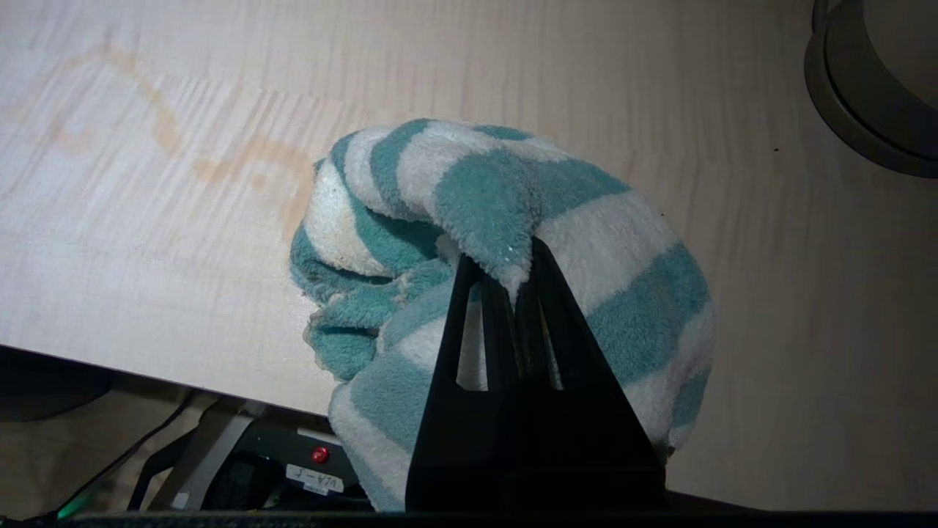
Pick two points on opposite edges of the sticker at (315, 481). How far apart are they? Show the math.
Physical size ~ 10.2 cm
Opposite edges: (286, 473), (343, 489)
Apparent size = sqrt((343 - 286)**2 + (489 - 473)**2) = 59 px
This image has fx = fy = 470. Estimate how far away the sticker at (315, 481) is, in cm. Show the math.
Distance from the camera = focal length * physical size / apparent size = 470 * 10.2 / 59 = 81.3 cm
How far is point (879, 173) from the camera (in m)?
0.300
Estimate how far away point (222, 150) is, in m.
0.318
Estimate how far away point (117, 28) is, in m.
0.350
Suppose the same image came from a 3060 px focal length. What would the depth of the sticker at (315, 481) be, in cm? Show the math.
Distance from the camera = focal length * physical size / apparent size = 3060 * 10.2 / 59 = 529.0 cm
